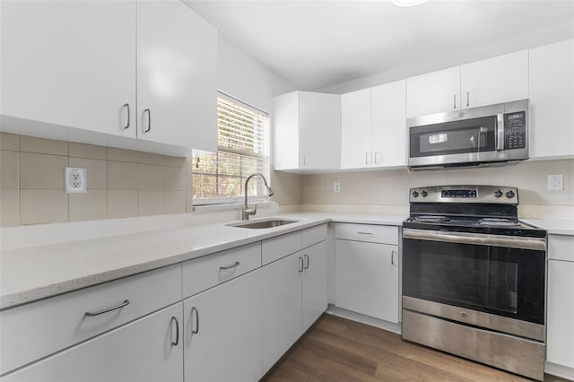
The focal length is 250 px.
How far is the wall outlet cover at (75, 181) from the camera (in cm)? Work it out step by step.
Edge pixels: (75, 167), (75, 193)
Real span ≈ 12.5 cm
Span in the image = 193 - 167 = 26 px
Distance = focal length · real span / span in the image = 250 · 12.5 / 26 = 120.2 cm
